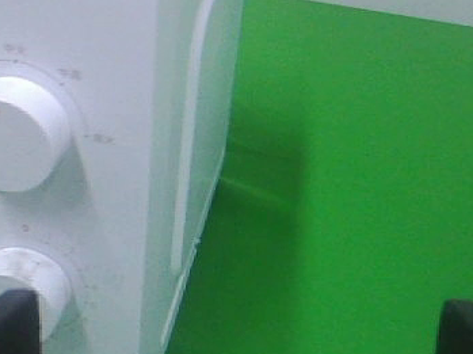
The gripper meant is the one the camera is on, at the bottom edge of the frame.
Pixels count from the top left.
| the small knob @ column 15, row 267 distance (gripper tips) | 16.2 cm |
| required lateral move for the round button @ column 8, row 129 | left |
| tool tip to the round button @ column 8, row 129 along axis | 11.4 cm |
